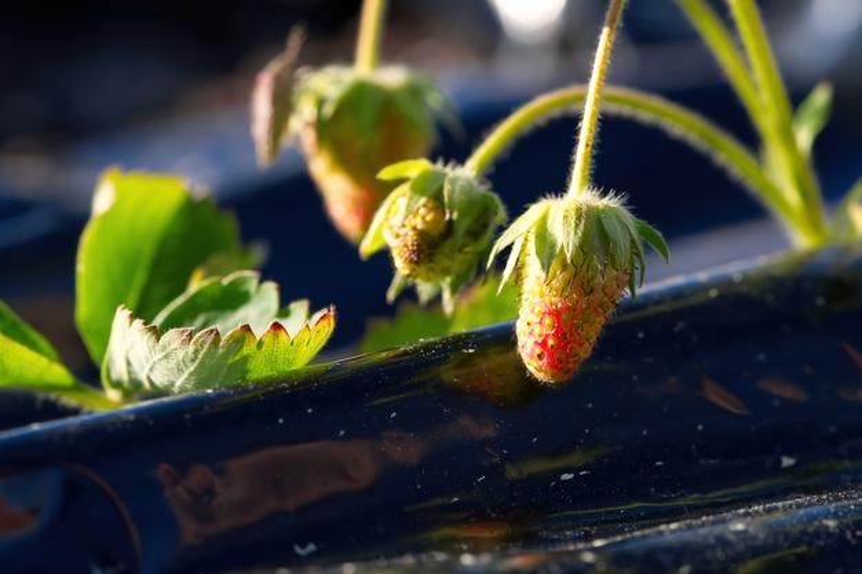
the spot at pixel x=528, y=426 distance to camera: 329 mm.
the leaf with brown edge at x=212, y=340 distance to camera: 337 mm.
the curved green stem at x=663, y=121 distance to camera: 450 mm.
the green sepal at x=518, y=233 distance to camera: 357 mm.
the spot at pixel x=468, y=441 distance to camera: 326 mm.
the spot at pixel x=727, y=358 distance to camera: 350 mm.
